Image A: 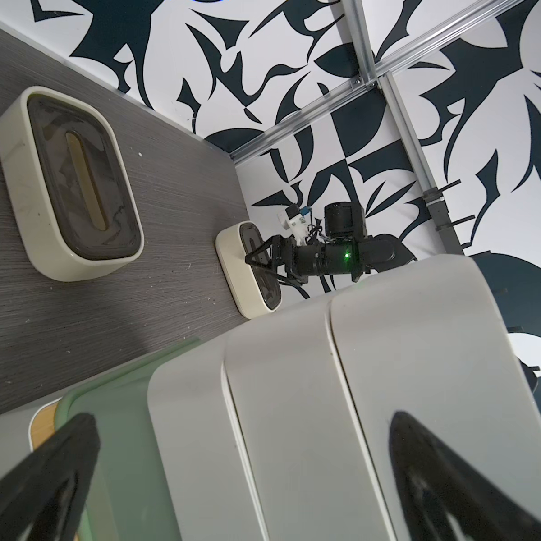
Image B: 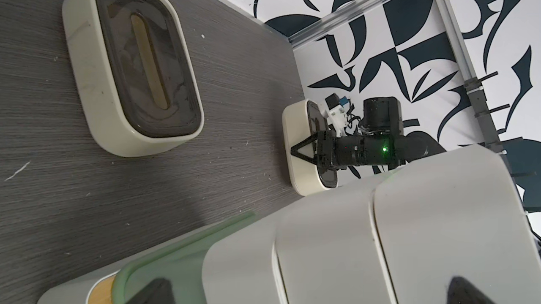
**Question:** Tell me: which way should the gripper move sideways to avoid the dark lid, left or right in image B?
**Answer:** right

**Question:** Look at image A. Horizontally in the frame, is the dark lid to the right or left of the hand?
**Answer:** left

